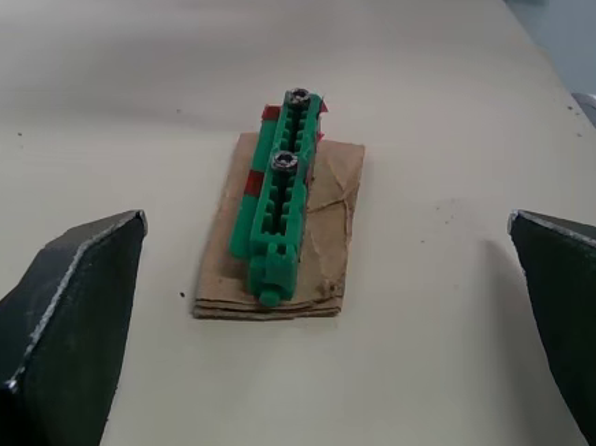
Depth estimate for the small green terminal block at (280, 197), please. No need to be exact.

about 103 mm

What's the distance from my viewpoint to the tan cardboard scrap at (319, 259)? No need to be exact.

about 100 mm

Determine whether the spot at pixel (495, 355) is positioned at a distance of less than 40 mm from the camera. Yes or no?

no

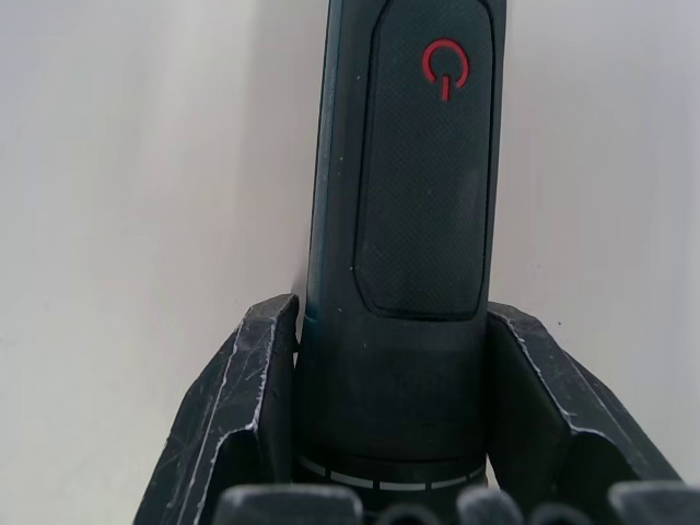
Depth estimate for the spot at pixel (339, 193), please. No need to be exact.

about 75 mm

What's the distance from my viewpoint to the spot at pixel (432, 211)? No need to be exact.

about 74 mm

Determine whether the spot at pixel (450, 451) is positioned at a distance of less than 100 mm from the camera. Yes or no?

yes

